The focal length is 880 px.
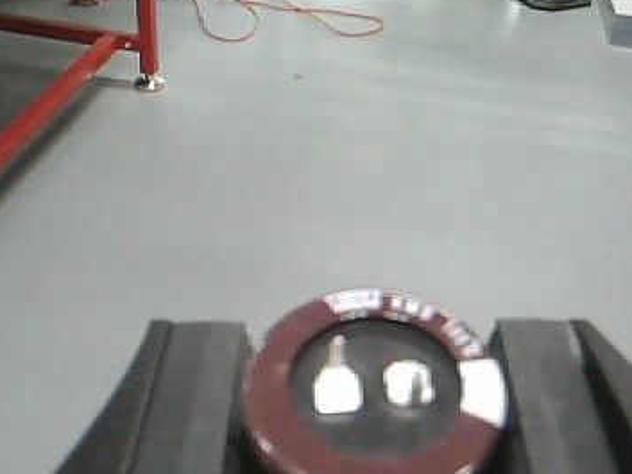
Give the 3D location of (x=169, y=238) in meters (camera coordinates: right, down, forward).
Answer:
(-0.299, 0.002, 1.839)

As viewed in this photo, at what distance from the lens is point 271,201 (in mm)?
1968

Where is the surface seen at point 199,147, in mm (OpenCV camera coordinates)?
(-278, -215, 2124)

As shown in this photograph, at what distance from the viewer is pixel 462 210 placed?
198.1cm

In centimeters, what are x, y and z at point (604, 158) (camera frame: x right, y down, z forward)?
(73.4, -19.9, 220.2)

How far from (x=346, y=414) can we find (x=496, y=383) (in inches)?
0.73

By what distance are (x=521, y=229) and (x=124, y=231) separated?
0.853 m

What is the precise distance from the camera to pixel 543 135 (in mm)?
2282

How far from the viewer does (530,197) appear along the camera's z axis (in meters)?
2.044

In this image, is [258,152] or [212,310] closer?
[212,310]

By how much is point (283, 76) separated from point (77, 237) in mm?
865

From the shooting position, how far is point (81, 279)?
1.727m

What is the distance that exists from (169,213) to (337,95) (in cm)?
68.5

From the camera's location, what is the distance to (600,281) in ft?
5.940

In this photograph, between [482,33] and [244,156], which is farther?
[482,33]

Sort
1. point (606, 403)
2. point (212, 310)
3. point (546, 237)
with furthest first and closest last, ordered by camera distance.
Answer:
point (546, 237) > point (212, 310) > point (606, 403)

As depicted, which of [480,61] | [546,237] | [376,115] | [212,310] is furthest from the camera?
[480,61]

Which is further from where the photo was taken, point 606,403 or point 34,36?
point 34,36

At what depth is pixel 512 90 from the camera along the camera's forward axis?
2.476 m

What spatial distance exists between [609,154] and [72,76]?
134.6cm

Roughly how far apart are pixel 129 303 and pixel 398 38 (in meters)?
1.412

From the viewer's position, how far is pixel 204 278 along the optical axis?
1751 mm

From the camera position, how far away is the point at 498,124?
2310 mm
